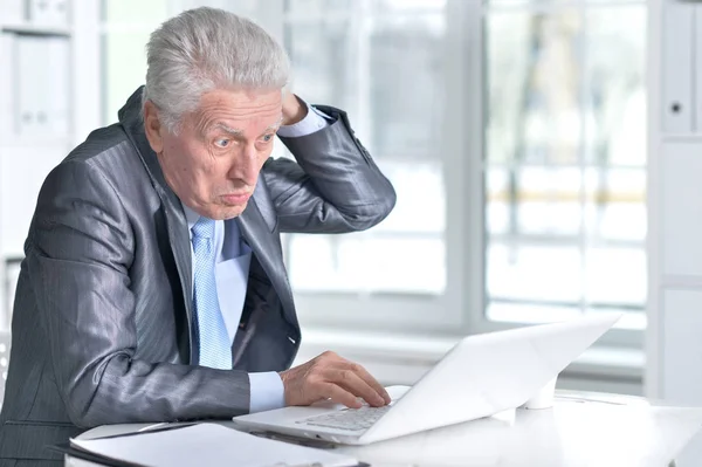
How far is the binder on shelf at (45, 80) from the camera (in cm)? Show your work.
Edge pixels: (42, 36), (41, 136)
Actual size: about 34.0 cm
Apparent size = sqrt((42 - 41)^2 + (136 - 36)^2) = 100 px
Focal length: about 1190 px
Depth = focal length * actual size / apparent size = 1190 * 34.0 / 100 = 404.6 cm
